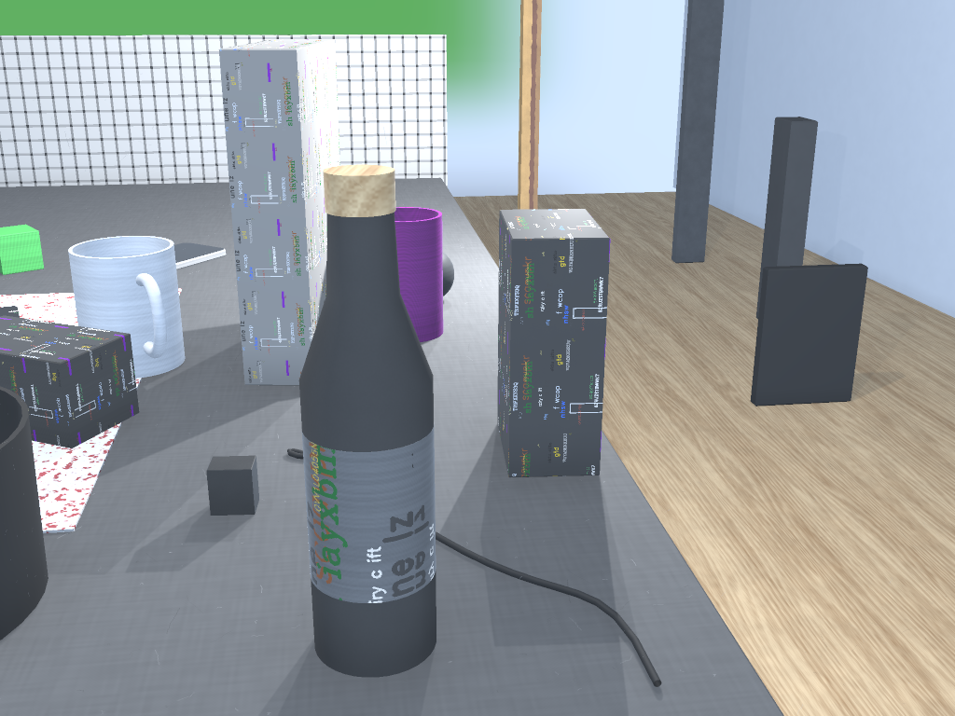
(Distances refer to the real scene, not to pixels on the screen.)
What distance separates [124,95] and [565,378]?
1.297 meters

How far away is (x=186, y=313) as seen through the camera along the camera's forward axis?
1.034m

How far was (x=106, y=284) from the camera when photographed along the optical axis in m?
0.824

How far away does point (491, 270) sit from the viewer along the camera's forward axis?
1198 mm

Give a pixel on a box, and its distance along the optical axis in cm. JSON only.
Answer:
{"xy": [551, 340], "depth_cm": 65.1}

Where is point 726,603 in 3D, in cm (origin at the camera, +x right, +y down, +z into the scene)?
(42.5, 42.0, 176.6)

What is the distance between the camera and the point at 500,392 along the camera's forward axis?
0.736 metres

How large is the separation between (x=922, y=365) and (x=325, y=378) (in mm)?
2800

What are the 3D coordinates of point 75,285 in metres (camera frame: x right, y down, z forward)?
(-0.328, -0.059, 0.841)

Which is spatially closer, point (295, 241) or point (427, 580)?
point (427, 580)

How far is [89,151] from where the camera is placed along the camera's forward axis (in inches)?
67.71

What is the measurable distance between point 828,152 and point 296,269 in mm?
3647

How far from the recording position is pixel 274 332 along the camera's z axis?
0.827 m

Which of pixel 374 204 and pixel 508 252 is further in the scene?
pixel 508 252

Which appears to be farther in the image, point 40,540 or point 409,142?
point 409,142

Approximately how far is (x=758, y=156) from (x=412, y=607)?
14.644 feet

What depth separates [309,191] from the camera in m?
0.811

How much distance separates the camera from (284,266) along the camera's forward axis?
80.9cm

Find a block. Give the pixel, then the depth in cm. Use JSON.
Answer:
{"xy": [233, 485], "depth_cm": 62.5}
